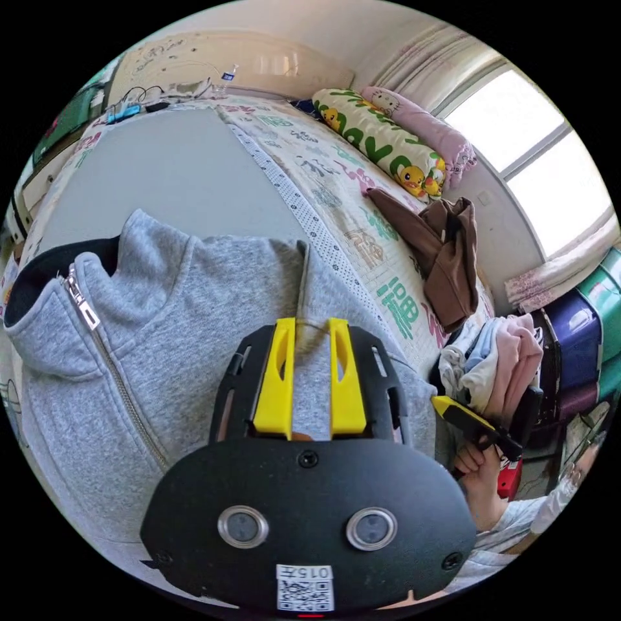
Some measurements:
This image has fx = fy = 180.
From where the picture was taken, point <459, 376> is about 9.7 inches away.
Seen from the camera, point <365, 400> lies at a depth of 2.7 inches.
The straight-line distance between the gray sweatshirt at <161, 323> and point <416, 270> is 18.7 inches.
The distance between the lens and the bed at <299, 169> is 13.2 inches.
From the lens, the gray sweatshirt at <161, 323> is about 4.9 inches away.
The 3D distance between the bed at <299, 169> and point <301, 402> comes to 17.7 inches.
The camera is separated from point <416, 270> by 15.1 inches.
